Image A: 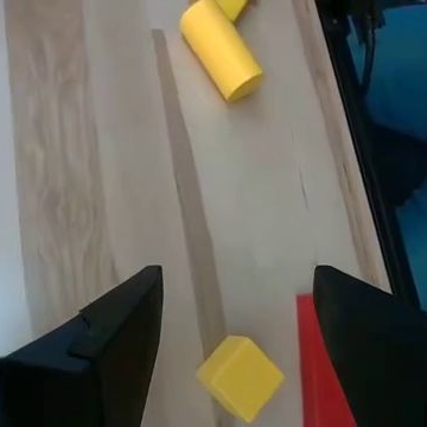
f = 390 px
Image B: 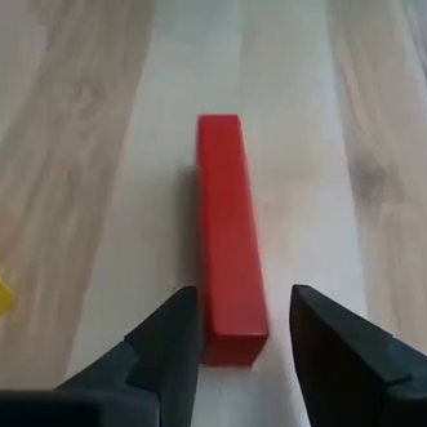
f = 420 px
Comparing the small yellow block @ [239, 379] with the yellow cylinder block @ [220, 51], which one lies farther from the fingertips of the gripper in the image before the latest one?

the yellow cylinder block

